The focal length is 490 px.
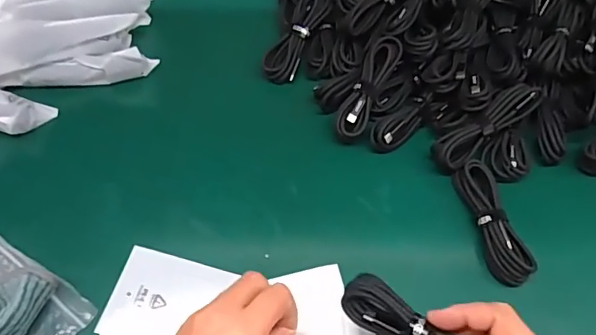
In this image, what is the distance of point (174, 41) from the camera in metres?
0.557

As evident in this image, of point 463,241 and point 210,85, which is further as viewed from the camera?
point 210,85

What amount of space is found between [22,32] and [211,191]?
24.3cm

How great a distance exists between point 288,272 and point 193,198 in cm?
12.3

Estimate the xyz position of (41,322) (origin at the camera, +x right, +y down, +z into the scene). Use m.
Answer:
(-0.196, 0.118, 0.375)

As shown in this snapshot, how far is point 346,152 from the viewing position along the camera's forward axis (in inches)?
18.41

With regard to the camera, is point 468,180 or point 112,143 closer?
point 468,180

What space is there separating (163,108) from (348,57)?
0.674 feet

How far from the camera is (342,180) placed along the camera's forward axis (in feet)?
1.481

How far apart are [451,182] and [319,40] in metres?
0.202

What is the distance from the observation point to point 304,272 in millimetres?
398

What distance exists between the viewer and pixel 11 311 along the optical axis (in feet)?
1.154

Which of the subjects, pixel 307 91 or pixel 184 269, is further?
pixel 307 91

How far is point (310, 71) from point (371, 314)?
0.273 m

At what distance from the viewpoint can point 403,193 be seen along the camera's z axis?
444 millimetres

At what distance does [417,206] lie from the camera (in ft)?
1.433

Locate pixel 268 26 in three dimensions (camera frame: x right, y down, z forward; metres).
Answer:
(-0.034, -0.162, 0.553)

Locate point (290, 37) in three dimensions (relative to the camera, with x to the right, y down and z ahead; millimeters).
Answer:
(-8, -135, 505)

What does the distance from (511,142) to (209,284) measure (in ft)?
0.994

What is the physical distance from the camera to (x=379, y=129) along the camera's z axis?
449 millimetres

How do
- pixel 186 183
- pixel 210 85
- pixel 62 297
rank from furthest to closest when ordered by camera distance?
pixel 210 85 → pixel 186 183 → pixel 62 297

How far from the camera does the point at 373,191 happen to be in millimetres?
445

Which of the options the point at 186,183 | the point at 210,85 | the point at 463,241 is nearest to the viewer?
the point at 463,241
